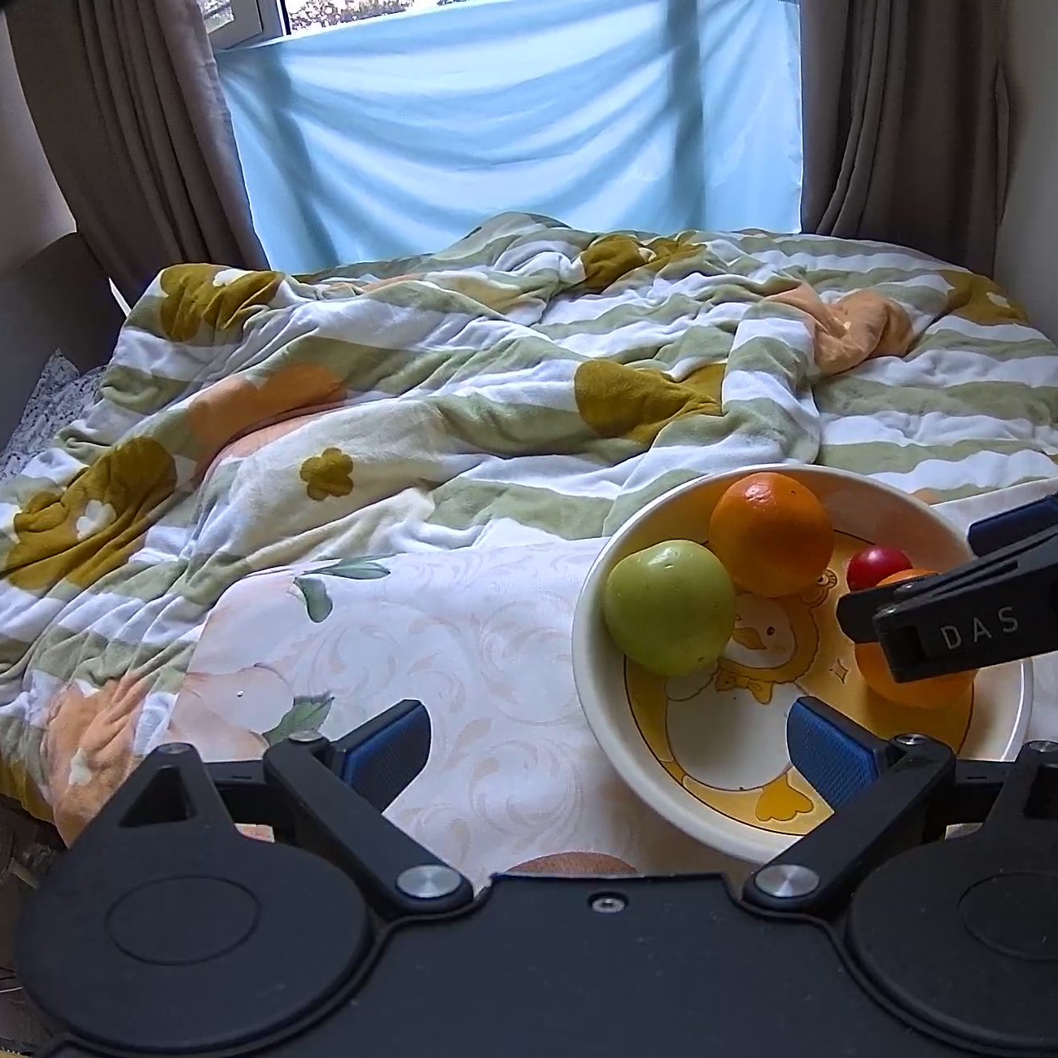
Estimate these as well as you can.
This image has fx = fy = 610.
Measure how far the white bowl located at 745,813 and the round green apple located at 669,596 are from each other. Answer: 9 cm
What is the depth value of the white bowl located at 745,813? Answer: 22 cm
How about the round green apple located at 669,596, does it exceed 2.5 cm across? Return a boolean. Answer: true
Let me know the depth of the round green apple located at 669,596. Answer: 23 cm
